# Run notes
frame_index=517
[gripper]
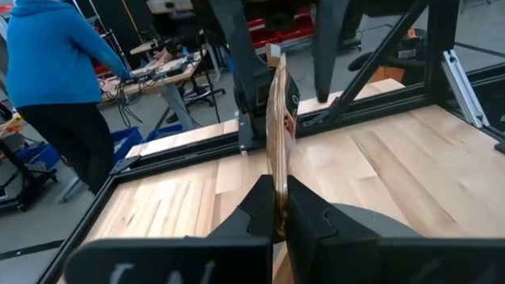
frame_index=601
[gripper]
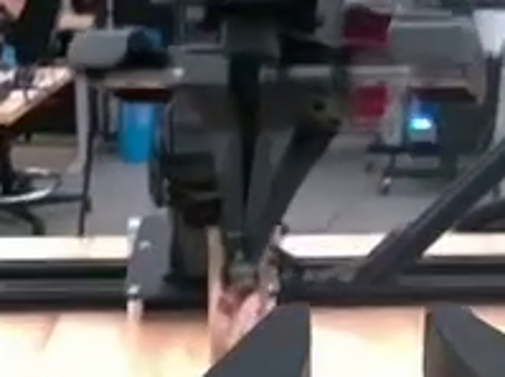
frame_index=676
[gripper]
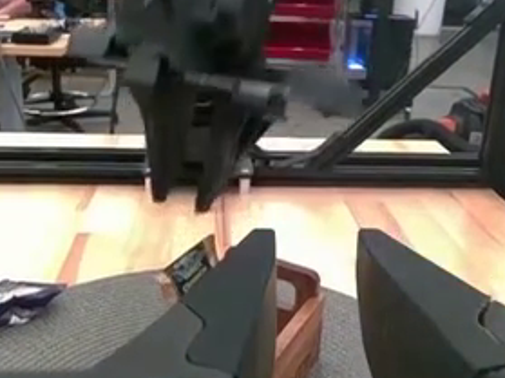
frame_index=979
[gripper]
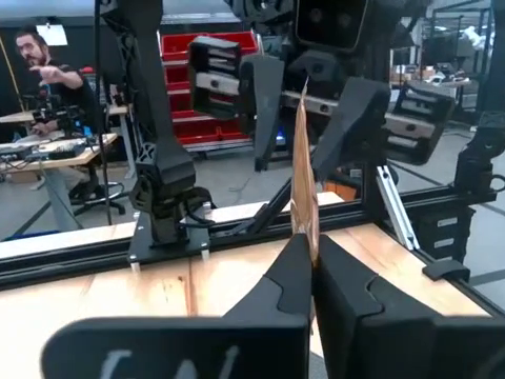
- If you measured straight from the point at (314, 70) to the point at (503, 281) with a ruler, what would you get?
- 197.8 cm.
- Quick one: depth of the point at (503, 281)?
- 165.0 cm.
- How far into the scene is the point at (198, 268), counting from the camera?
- 52.6 cm.
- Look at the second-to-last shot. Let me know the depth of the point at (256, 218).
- 61.2 cm.
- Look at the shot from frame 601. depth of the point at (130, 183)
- 371.9 cm.
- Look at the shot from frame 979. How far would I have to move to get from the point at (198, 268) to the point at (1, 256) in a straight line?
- 34.5 cm.
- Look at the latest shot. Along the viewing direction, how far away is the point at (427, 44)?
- 402.8 cm.
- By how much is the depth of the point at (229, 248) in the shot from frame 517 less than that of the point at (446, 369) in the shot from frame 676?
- 3.3 cm.
